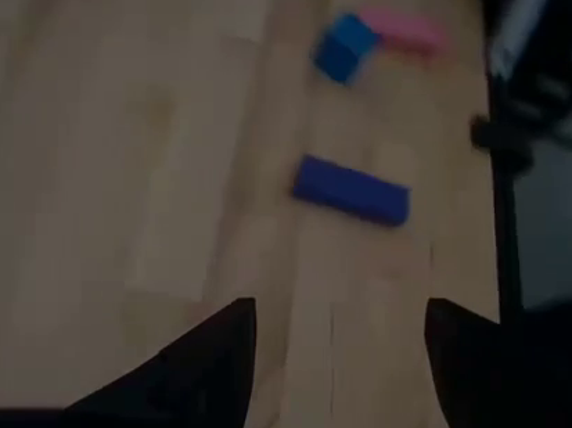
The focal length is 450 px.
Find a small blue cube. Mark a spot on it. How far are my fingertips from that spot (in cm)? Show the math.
Where the fingertips would meet: pixel (346, 323), depth ~ 11.0 cm
Small blue cube: pixel (349, 40), depth ~ 30.7 cm
Ahead = object depth - fingertip depth = 30.7 - 11.0 = 19.7 cm
Right of the fingertips ~ 2.1 cm
Down from the fingertips ~ -16.0 cm
Distance = sqrt(ahead**2 + right**2 + down**2) = sqrt(19.7**2 + 2.1**2 + (-16.0)**2) = 25.5 cm
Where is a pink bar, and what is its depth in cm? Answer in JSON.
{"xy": [407, 32], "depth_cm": 35.4}
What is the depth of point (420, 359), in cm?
27.8
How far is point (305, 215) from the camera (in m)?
0.286
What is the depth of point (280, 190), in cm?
28.6
